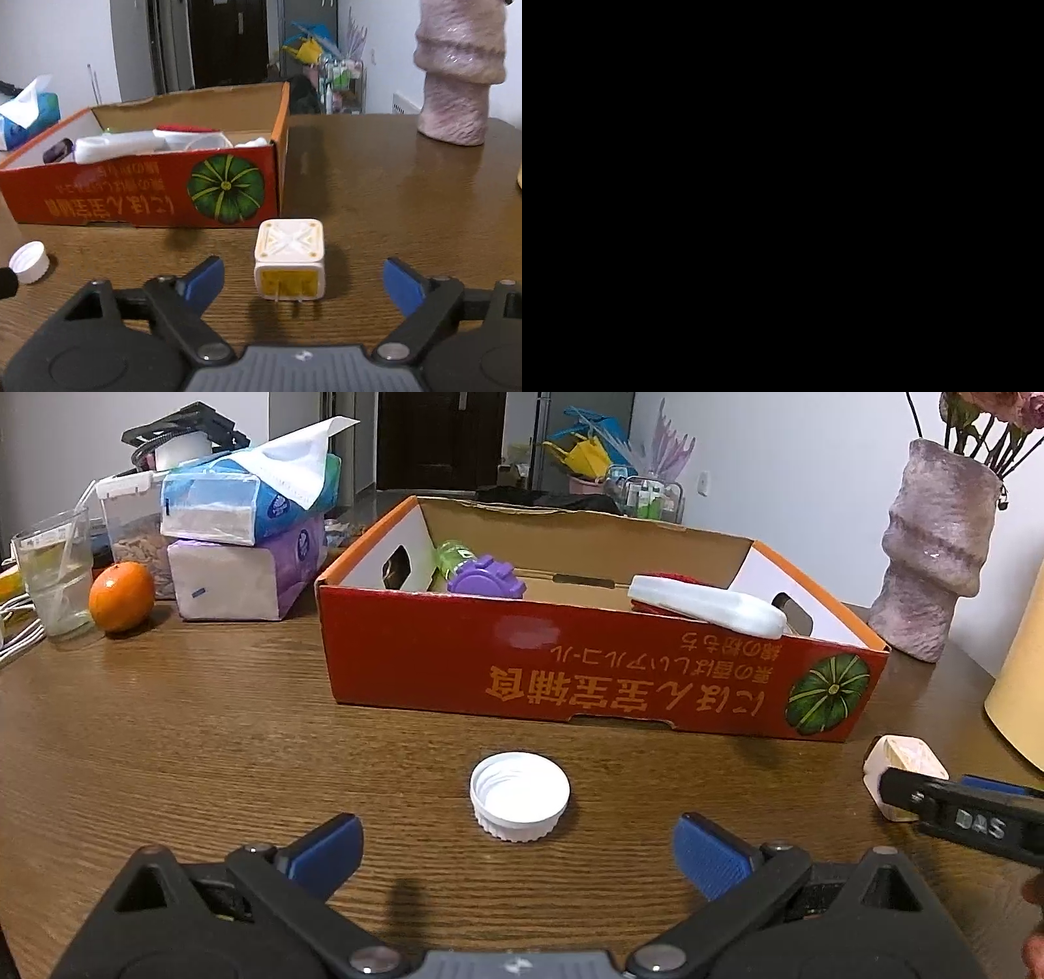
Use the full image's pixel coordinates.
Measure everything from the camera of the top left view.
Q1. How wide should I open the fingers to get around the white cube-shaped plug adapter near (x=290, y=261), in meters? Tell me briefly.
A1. The white cube-shaped plug adapter near (x=290, y=261) measures 0.032 m across.

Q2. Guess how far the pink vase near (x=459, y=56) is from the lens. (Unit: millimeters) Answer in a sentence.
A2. In camera coordinates, the pink vase near (x=459, y=56) has a depth of 317 mm.

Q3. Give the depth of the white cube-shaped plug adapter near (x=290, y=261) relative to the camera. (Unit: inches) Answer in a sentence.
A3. The white cube-shaped plug adapter near (x=290, y=261) has a depth from the camera of 5.5 in.

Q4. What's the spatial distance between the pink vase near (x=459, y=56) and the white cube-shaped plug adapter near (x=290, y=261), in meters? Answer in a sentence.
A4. The Euclidean distance from the pink vase near (x=459, y=56) to the white cube-shaped plug adapter near (x=290, y=261) measures 0.329 m.

